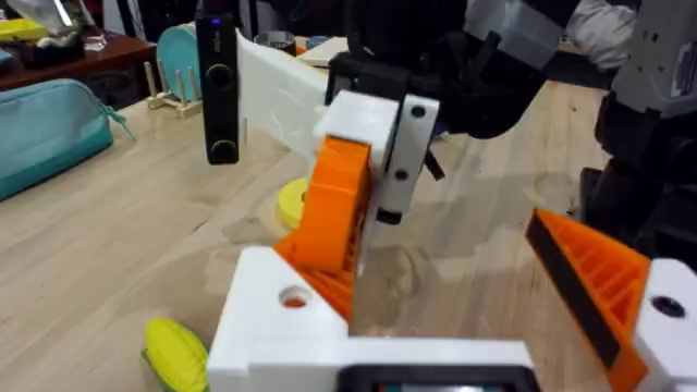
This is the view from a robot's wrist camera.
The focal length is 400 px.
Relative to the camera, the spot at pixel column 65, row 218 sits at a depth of 437 mm.
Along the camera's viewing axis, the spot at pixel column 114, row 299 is 351 mm out.
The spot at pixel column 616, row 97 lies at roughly 361 mm from the camera.
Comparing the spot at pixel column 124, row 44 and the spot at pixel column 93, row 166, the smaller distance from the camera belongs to the spot at pixel column 93, row 166.
